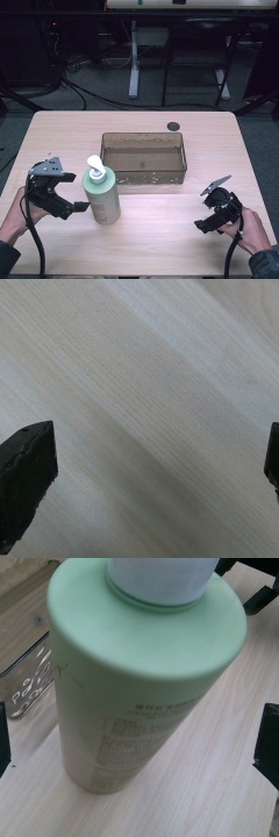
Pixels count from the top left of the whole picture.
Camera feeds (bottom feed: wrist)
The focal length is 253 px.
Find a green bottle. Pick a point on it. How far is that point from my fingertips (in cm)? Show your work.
Where the fingertips would meet: at (130, 714), depth ≈ 11.4 cm
Green bottle: at (142, 674), depth ≈ 8.6 cm
Ahead = object depth − fingertip depth = 8.6 − 11.4 = -2.8 cm
Right of the fingertips ≈ 0.2 cm
Down from the fingertips ≈ -1.5 cm
Straight-line distance = √(ahead² + right² + down²) = √((-2.8)² + 0.2² + (-1.5)²) = 3.2 cm
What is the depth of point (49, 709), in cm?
27.0
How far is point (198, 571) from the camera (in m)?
0.080
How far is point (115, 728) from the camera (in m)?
0.118
